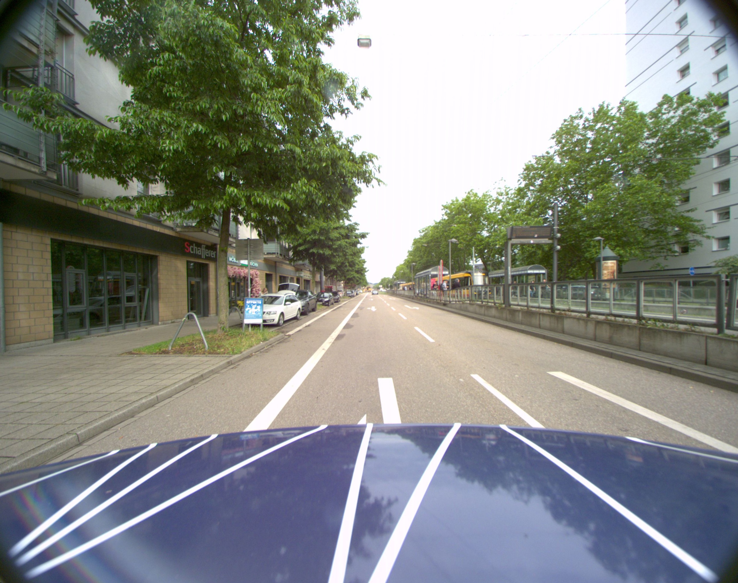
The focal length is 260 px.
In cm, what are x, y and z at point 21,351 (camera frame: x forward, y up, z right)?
(663, -146, -892)

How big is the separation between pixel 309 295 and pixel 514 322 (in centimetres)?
1280

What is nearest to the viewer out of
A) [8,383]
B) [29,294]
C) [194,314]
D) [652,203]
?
[8,383]

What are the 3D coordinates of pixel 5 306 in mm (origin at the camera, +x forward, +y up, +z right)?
(6347, -290, -8946)

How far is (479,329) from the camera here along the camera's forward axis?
10.00 metres

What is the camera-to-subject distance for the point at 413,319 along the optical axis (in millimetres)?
13685

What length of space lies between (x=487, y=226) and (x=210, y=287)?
47521 mm

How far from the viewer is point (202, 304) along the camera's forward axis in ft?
46.8

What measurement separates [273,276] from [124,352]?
680 inches

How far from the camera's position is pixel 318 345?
8255 mm

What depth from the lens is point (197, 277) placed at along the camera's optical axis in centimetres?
1508

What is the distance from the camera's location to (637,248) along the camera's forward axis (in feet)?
89.4

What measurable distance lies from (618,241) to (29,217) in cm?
4192

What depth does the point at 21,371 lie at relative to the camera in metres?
5.31

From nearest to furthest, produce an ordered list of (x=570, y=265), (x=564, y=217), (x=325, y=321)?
(x=325, y=321)
(x=564, y=217)
(x=570, y=265)

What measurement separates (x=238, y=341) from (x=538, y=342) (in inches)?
342

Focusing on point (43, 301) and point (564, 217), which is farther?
point (564, 217)

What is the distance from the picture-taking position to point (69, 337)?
26.3 ft

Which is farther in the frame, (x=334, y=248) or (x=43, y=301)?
(x=334, y=248)

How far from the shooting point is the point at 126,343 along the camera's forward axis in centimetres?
799

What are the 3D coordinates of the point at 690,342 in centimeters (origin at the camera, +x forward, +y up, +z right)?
(426, -79, 526)

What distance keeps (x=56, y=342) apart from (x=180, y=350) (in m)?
4.24

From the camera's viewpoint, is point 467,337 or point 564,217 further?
point 564,217
